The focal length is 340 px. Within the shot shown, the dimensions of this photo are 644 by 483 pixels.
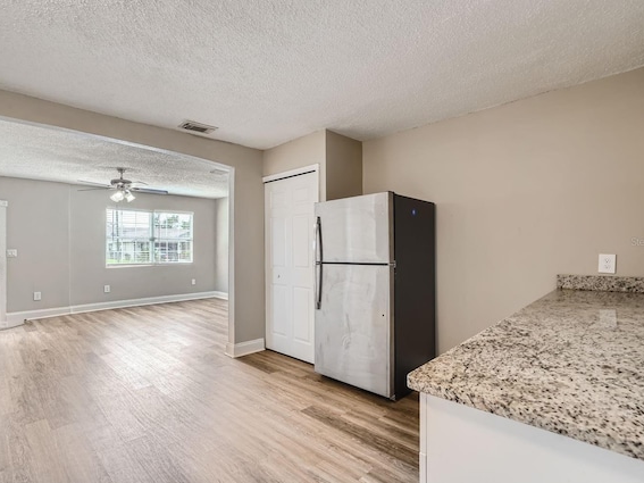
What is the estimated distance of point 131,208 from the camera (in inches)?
274

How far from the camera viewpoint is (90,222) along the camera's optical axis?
6346 millimetres

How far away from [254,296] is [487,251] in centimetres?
254

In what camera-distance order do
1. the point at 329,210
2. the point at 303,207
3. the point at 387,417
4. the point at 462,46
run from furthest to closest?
the point at 303,207 → the point at 329,210 → the point at 387,417 → the point at 462,46

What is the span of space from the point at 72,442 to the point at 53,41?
2.44 metres

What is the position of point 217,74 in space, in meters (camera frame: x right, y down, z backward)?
(-0.73, -1.16, -2.32)

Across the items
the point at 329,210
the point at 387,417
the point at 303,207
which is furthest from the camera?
the point at 303,207

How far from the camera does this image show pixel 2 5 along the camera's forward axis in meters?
1.61

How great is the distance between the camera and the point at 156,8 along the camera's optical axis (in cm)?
167

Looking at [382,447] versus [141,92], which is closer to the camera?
[382,447]

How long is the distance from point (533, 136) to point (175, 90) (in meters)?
2.79

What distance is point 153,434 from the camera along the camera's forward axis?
7.25ft

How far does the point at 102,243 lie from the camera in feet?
21.5

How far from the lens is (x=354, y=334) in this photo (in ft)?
9.44

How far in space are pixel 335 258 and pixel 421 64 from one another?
1634 mm

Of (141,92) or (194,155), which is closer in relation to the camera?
(141,92)

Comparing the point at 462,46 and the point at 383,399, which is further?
the point at 383,399

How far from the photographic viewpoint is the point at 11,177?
5410mm

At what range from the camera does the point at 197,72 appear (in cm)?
228

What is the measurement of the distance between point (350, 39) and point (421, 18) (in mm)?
395

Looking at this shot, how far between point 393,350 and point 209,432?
1449 millimetres

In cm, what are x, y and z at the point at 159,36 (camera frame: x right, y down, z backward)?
(-92, -116, -189)

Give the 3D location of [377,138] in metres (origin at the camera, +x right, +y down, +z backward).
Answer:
(0.60, -1.12, -3.67)
